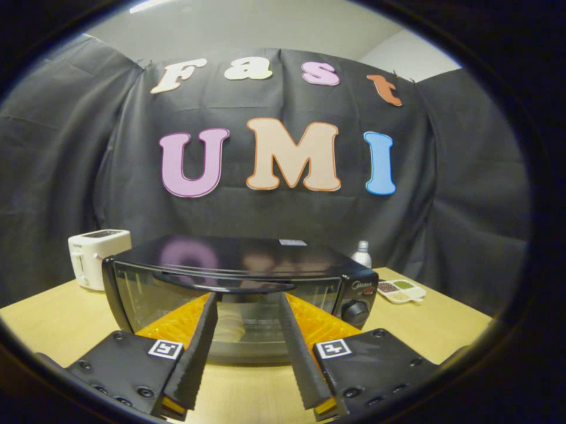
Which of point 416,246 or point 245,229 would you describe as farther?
point 416,246

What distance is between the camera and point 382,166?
29.01 inches

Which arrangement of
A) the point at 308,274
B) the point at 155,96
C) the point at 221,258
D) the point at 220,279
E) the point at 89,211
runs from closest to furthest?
the point at 220,279 → the point at 308,274 → the point at 221,258 → the point at 89,211 → the point at 155,96

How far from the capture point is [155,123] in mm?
640

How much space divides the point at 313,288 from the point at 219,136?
2.263ft

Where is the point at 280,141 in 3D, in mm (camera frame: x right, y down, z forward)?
(0, -306, 683)

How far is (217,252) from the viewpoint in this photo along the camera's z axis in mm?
256

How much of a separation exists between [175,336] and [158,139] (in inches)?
33.91

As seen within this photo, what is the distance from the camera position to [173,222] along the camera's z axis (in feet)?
2.161

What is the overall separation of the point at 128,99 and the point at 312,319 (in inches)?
48.32

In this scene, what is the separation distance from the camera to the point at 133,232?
629 millimetres

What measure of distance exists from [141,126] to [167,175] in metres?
0.344

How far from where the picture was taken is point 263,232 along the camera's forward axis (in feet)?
2.264

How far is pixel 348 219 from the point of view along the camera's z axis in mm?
731

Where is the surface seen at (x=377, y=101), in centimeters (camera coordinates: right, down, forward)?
(50.9, -64.3, 74.0)

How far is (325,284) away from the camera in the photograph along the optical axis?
196 mm

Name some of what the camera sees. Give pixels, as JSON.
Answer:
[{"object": "dark curved handle", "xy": [226, 284]}, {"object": "wooden bench", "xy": [48, 321]}]

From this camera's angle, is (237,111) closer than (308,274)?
No
